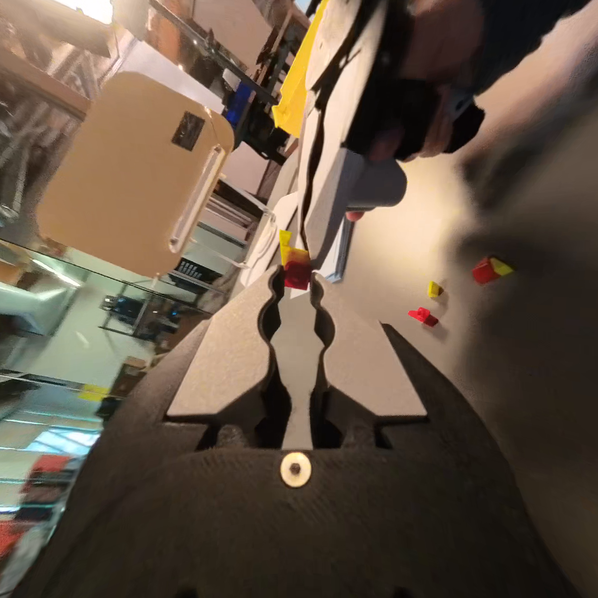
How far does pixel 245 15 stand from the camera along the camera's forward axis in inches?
158.30

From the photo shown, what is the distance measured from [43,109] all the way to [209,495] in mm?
3862

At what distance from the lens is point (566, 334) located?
0.105 m

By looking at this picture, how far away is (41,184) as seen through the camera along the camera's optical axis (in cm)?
309.6

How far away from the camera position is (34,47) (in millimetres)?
2380

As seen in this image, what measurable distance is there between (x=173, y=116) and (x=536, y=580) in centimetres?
63.8

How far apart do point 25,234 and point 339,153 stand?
4357 mm

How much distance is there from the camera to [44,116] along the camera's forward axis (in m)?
2.503

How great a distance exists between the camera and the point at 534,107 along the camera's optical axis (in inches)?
6.16

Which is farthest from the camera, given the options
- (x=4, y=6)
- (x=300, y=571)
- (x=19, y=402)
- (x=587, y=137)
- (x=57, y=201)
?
(x=19, y=402)

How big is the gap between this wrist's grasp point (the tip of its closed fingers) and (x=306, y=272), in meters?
0.005

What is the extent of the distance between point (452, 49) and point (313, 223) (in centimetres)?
11.1

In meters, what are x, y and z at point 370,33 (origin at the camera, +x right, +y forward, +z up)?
(0.031, 0.109, 0.116)

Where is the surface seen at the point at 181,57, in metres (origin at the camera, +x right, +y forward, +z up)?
(-2.297, 4.914, 4.737)

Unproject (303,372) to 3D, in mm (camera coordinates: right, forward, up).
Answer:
(5, 252, -74)

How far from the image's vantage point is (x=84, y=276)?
4.894 metres

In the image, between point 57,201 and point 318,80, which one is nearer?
point 318,80

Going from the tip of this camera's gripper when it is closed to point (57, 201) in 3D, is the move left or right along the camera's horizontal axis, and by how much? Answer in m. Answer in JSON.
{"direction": "left", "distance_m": 0.411}

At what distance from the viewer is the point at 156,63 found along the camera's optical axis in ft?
15.051

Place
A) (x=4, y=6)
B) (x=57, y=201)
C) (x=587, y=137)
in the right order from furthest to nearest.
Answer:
(x=4, y=6), (x=57, y=201), (x=587, y=137)

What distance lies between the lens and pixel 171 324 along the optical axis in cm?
448.5

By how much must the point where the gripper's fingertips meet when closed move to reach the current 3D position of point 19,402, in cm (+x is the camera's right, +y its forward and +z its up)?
(-508.6, 440.7, -190.3)

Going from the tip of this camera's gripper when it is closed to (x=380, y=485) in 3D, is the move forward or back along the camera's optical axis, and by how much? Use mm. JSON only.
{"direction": "back", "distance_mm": 104}

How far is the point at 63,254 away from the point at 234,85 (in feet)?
11.519

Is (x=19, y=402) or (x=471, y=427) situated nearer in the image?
(x=471, y=427)

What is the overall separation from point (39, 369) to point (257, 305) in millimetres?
6675
